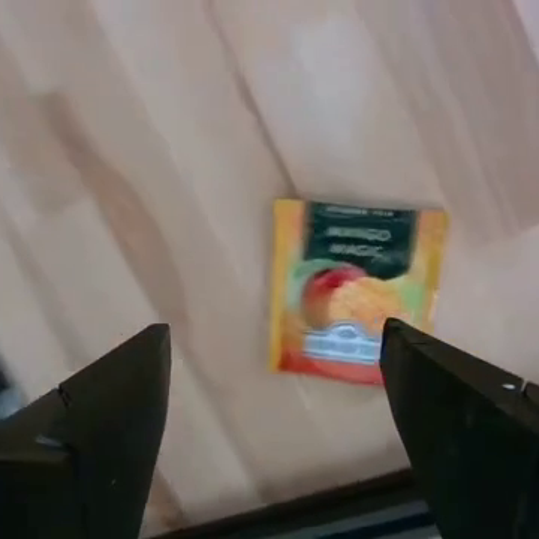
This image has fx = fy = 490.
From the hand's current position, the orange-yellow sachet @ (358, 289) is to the right.
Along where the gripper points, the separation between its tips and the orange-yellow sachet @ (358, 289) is 87 millimeters.
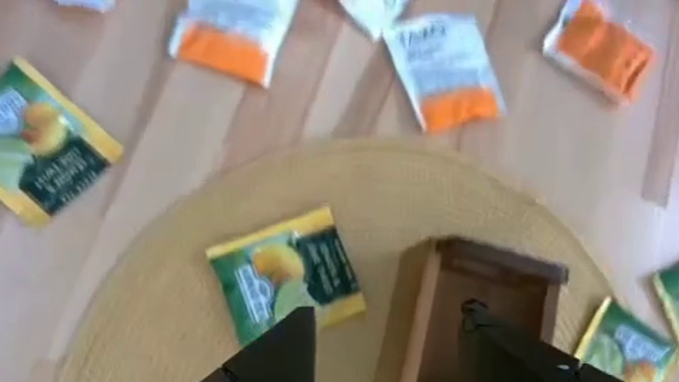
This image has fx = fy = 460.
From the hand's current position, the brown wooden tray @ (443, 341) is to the right.
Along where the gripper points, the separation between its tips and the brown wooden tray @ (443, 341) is 145 millimeters.
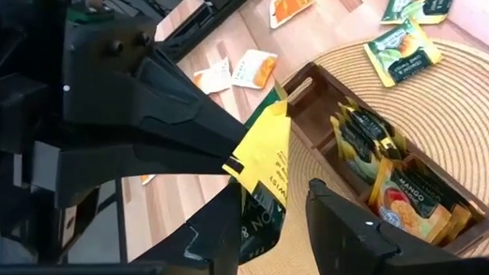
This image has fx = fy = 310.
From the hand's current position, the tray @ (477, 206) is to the right.
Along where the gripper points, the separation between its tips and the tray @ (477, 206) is 94 millimeters.
